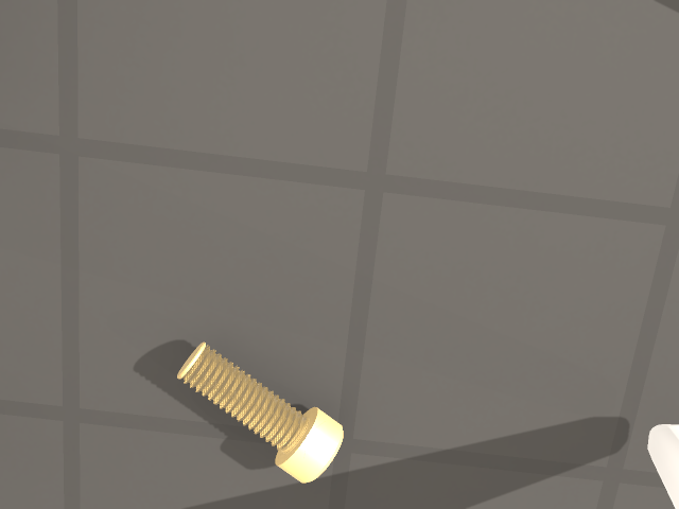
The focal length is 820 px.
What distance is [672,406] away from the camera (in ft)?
0.368

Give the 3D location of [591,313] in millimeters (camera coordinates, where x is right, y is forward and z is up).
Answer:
(34, 108, -8)

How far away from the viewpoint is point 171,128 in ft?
0.340

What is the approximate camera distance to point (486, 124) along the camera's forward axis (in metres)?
0.101

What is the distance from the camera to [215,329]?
0.369ft

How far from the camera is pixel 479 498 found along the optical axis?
11.9 cm

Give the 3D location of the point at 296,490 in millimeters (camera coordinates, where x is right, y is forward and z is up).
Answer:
(-6, 120, -34)

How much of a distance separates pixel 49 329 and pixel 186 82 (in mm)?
40

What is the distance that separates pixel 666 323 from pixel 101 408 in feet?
0.259

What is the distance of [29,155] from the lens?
10.6cm

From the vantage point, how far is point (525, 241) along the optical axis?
0.347ft

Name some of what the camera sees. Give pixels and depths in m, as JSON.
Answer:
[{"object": "bolt", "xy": [266, 414], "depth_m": 0.109}]

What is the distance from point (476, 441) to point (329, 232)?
0.037 metres

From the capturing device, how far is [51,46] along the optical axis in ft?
0.332

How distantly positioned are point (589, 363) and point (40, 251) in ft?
0.246
